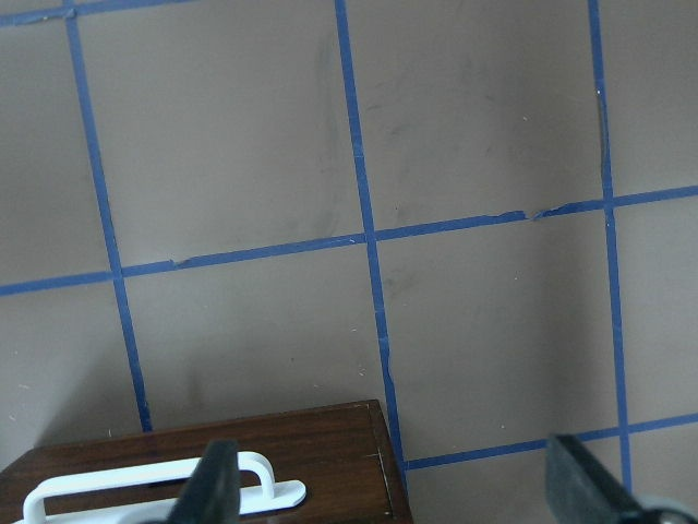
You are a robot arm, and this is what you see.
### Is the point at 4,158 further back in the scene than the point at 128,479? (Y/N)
Y

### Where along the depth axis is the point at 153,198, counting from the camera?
47.4 cm

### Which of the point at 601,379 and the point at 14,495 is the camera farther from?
The point at 601,379

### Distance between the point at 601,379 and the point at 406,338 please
20.8 cm

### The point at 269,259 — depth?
48.7 cm

